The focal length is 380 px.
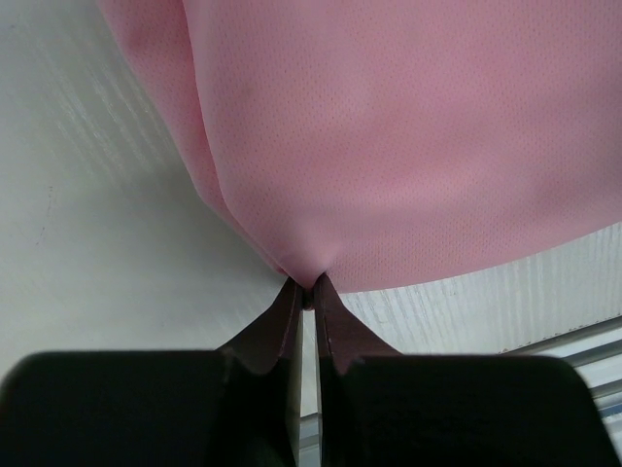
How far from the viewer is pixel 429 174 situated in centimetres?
12.5

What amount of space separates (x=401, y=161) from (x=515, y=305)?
3.59 inches

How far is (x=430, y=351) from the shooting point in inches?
6.84

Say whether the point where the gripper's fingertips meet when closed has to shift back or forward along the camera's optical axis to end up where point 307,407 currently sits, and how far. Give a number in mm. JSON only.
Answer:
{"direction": "forward", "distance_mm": 34}

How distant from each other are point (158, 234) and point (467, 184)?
10.9cm

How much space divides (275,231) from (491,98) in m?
0.079

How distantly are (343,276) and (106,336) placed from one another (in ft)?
0.326

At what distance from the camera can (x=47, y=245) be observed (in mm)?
134

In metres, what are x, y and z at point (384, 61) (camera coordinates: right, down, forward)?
(0.020, -0.051, 0.108)

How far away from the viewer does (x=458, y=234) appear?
0.450ft

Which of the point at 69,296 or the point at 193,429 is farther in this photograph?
the point at 69,296

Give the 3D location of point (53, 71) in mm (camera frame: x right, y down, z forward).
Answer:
(-75, -48, 109)

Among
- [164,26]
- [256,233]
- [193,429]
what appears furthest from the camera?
[256,233]

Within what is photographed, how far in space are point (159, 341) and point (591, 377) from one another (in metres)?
0.211

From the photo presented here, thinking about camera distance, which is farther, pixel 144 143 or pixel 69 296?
pixel 69 296

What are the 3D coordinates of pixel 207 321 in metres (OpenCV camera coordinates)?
(-0.043, 0.033, 0.155)

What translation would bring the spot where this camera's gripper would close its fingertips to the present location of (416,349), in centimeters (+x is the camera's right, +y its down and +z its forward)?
(4.8, 3.3, 2.3)

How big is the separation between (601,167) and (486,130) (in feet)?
0.149

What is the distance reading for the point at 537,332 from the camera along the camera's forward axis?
0.174 metres

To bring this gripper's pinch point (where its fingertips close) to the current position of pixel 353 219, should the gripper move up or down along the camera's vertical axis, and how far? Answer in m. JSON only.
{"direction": "up", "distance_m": 0.024}

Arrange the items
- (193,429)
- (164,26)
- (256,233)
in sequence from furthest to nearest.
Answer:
1. (256,233)
2. (164,26)
3. (193,429)

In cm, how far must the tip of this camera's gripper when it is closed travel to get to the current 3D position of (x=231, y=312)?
3.4

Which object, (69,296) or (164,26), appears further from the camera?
(69,296)

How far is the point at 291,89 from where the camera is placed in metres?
0.107

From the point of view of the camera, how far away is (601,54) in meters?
0.113

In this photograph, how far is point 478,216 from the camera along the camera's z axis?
0.441 feet

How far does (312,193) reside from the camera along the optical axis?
122mm
